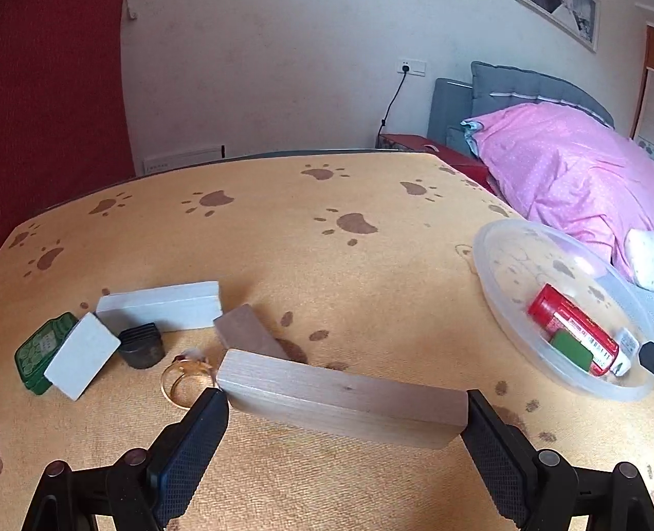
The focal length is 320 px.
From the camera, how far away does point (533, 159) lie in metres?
1.05

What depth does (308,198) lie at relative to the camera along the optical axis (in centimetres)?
36.1

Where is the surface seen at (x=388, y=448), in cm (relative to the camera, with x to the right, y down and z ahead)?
(3.3, 9.6, 14.6)

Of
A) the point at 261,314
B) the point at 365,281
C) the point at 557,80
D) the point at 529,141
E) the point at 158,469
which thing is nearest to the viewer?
the point at 158,469

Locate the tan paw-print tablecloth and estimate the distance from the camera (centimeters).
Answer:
(288,244), 28.5 centimeters

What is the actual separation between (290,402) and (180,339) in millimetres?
129

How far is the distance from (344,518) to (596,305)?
33.2cm

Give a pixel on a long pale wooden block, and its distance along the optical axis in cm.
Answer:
[341, 404], 9.6 cm

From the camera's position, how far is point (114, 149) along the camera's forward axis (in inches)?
38.12

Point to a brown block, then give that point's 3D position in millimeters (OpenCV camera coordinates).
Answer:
[250,330], at (-47, 39, 188)

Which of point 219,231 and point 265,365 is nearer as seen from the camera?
point 265,365

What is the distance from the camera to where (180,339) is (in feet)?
0.64

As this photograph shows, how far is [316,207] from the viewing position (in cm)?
34.3

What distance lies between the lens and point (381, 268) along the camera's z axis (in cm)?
26.7

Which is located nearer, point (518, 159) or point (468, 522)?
point (468, 522)

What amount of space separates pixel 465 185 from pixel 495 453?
18.17 inches

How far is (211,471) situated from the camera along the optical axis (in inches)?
5.05

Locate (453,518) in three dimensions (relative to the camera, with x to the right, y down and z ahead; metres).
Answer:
(0.064, 0.126, 0.112)

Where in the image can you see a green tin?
[40,348]

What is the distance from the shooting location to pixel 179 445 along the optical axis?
0.07 meters

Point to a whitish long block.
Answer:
(161,304)

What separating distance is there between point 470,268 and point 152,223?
331 mm

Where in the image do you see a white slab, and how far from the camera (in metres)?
(80, 364), 0.146 metres
